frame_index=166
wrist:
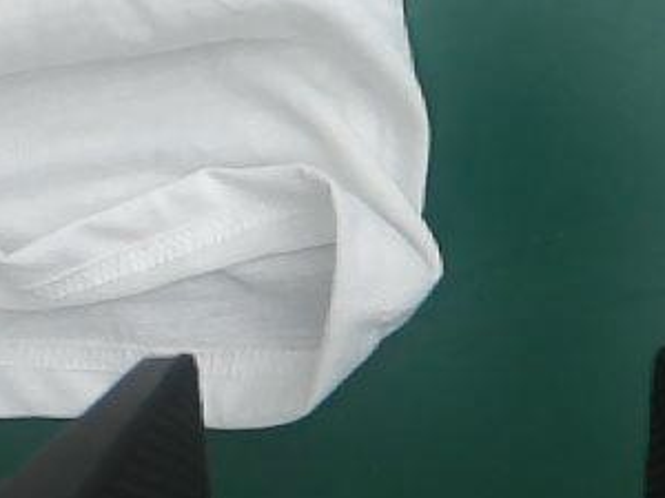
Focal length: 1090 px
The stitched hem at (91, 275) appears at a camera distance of 27.7 cm.
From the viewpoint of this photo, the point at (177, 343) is 27.9 cm away.
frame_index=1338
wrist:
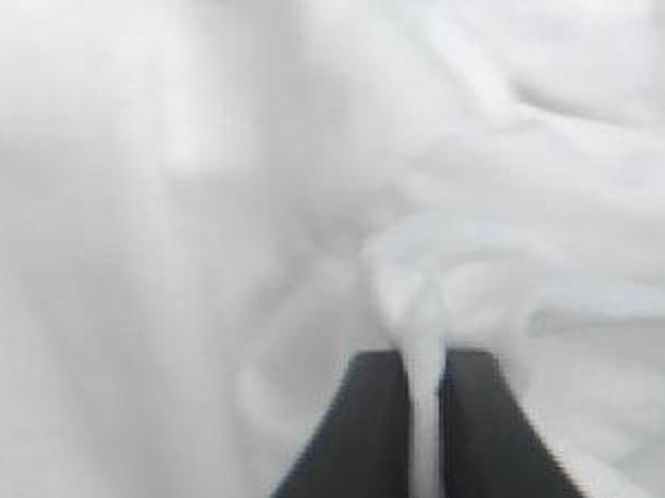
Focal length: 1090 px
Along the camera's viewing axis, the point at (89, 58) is 17.6 cm out.
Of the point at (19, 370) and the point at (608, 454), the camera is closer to the point at (608, 454).
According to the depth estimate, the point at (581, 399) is 16.4 cm from the camera.
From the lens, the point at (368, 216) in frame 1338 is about 16.5 cm away.
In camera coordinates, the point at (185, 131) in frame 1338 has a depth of 17.7 cm.
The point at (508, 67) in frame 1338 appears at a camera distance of 16.7 cm.
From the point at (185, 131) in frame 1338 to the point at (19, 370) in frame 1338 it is 5.2 cm.
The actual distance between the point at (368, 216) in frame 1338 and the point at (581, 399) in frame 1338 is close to 4.2 cm.
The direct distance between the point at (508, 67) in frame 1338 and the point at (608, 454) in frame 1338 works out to 6.1 cm.
